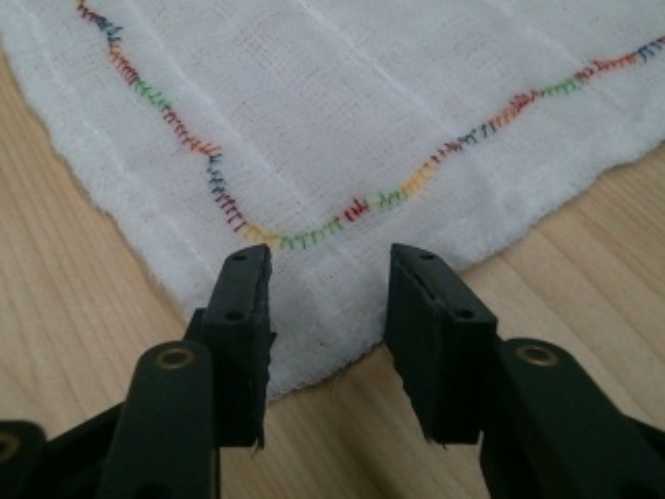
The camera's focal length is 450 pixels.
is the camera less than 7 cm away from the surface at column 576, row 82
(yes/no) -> No.
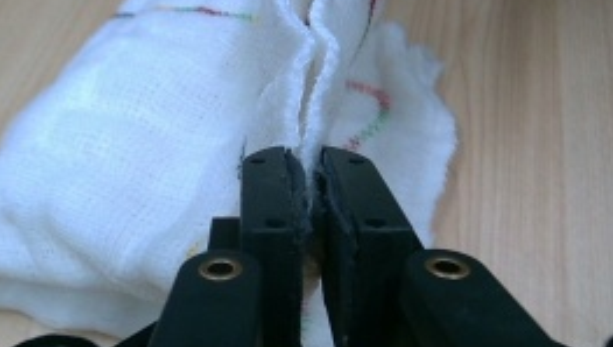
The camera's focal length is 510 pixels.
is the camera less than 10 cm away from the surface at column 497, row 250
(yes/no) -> No.
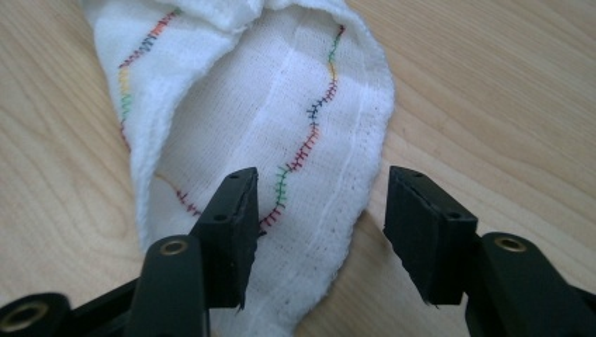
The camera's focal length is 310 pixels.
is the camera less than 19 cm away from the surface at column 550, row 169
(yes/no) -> Yes.
